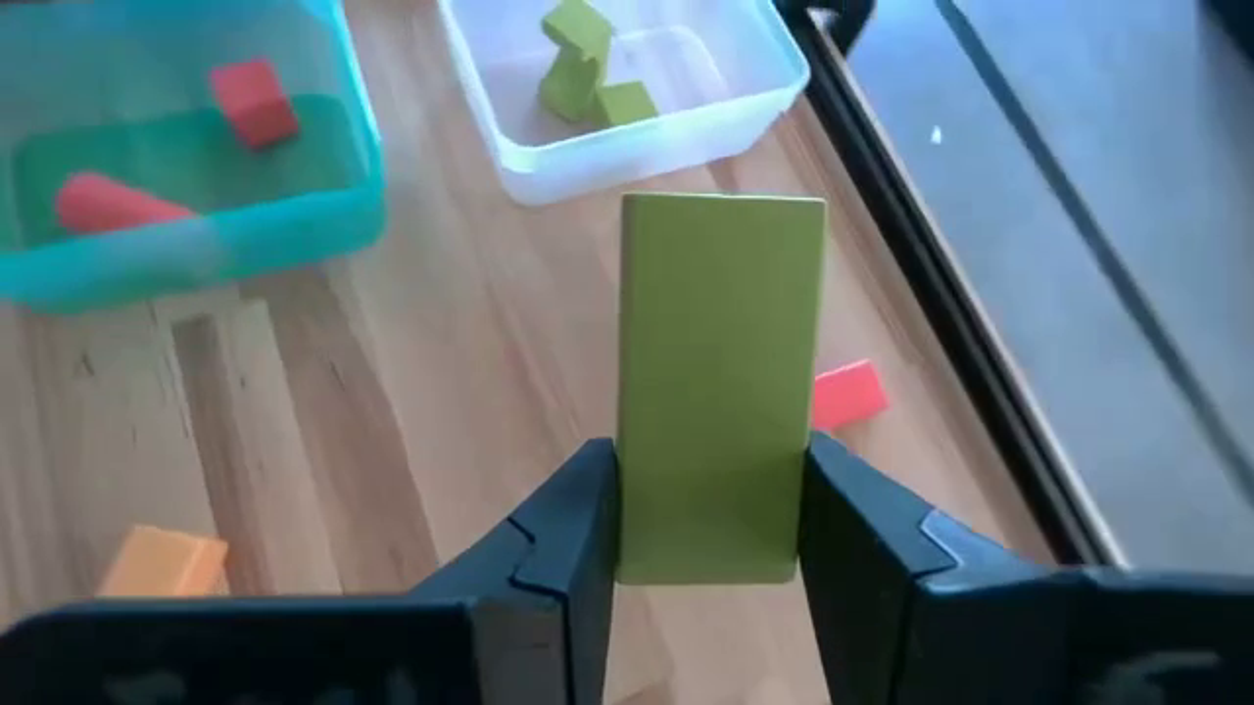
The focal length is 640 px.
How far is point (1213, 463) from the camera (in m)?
1.480
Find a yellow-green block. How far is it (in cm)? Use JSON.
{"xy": [720, 251], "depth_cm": 8.9}
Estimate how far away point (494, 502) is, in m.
0.319
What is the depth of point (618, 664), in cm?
30.6
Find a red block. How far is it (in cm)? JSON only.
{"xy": [255, 104], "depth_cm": 33.0}
